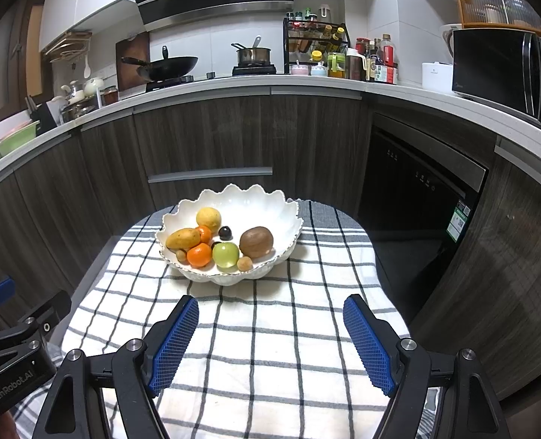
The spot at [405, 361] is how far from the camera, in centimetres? Roughly 6 centimetres.
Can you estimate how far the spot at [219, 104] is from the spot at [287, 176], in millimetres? ~415 millimetres
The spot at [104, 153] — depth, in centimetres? 87 centimetres, roughly.
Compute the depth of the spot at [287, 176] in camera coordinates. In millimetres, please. The depth is 974 millimetres.
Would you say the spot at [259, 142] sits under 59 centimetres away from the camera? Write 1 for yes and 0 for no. 0
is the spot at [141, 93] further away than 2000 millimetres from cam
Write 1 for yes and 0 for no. 0
